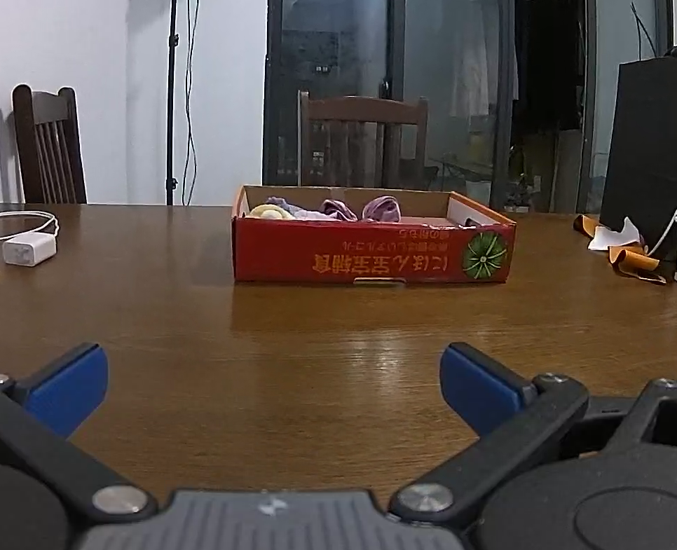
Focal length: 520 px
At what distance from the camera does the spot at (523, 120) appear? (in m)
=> 2.56 metres.
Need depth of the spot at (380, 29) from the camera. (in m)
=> Roughly 2.20 metres.
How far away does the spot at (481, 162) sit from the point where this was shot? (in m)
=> Somewhere near 2.49 metres.
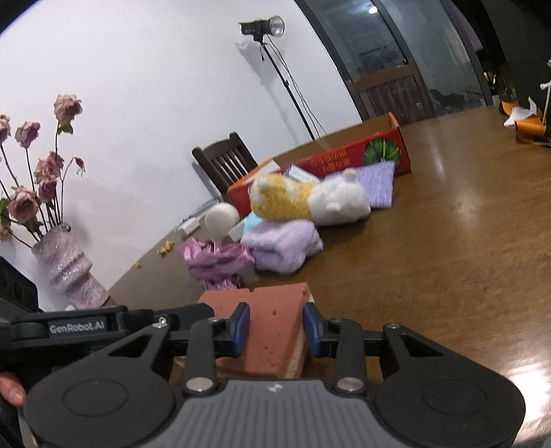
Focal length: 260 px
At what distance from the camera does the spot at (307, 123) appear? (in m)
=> 1.77 metres.
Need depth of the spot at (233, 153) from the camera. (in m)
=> Roughly 1.26 metres.
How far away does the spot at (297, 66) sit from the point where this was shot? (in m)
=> Somewhere near 1.62 metres.
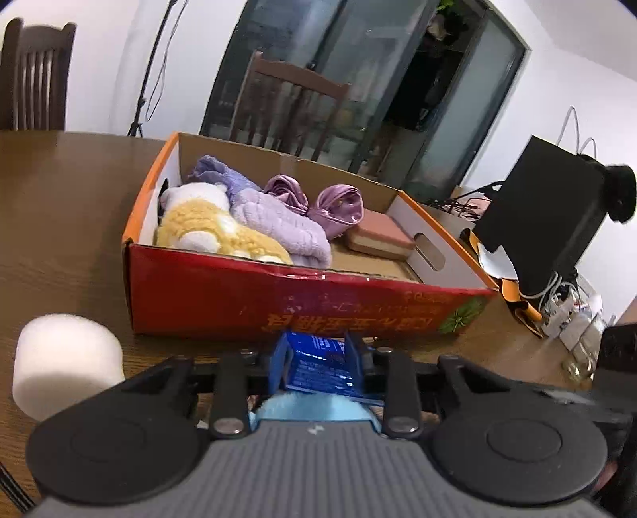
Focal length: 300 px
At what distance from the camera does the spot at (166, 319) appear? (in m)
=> 0.16 metres.
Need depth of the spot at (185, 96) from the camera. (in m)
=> Roughly 1.37 metres.
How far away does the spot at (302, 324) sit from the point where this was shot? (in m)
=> Somewhere near 0.20 metres.
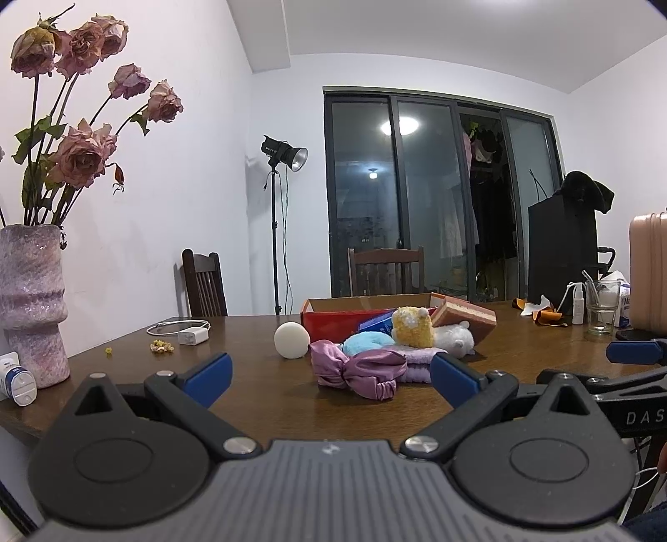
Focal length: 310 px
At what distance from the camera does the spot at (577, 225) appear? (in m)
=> 0.63 metres.
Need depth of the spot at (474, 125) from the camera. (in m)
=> Roughly 2.76 metres.
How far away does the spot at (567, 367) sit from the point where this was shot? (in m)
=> Somewhere near 0.34 metres.
